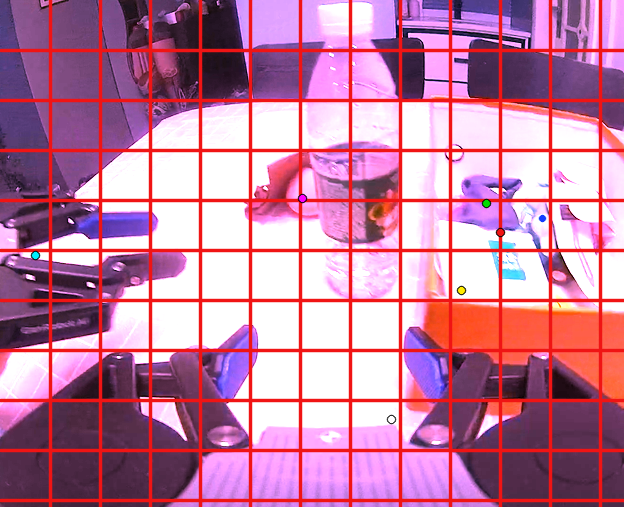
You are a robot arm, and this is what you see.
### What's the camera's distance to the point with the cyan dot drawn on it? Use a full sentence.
The point with the cyan dot drawn on it lies at roughly 42.9 cm from the camera.

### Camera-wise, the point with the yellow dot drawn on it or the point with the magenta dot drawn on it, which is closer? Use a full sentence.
Looking at the point with the yellow dot drawn on it and the point with the magenta dot drawn on it, the camera sits closer to the point with the yellow dot drawn on it.

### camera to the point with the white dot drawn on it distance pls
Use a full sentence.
The point with the white dot drawn on it lies at roughly 21.6 cm from the camera.

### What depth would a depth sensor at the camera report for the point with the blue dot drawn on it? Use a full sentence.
The estimated depth of the point with the blue dot drawn on it from the camera is 27.0 cm.

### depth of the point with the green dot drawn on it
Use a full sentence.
From the lens, the point with the green dot drawn on it is about 28.4 cm away.

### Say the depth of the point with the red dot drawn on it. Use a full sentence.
In this image, the depth of the point with the red dot drawn on it is roughly 27.7 cm.

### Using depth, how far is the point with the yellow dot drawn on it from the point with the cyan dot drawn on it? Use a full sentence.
A string stretched from the point with the yellow dot drawn on it to the point with the cyan dot drawn on it would measure 56.9 cm.

